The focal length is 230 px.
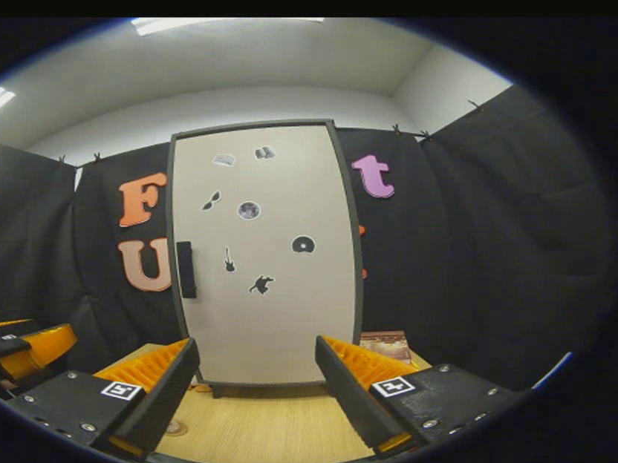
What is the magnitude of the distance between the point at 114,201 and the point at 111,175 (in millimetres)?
182

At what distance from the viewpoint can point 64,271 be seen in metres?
0.59

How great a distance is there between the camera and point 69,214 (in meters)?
0.64

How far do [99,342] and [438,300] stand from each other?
200.2 centimetres

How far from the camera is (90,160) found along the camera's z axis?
0.74 meters

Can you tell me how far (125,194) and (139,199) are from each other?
88 millimetres

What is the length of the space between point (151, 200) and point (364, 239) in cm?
110.8

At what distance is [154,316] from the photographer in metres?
0.89

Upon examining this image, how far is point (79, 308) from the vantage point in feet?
2.01

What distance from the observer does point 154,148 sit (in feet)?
3.18

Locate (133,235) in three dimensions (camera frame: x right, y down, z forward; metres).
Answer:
(-0.886, -0.010, 0.895)

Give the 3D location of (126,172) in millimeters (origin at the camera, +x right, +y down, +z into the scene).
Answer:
(-946, -428, 879)

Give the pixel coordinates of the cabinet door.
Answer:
(263, 252)

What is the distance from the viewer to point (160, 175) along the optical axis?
0.98m

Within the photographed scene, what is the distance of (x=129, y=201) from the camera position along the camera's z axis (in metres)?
0.88
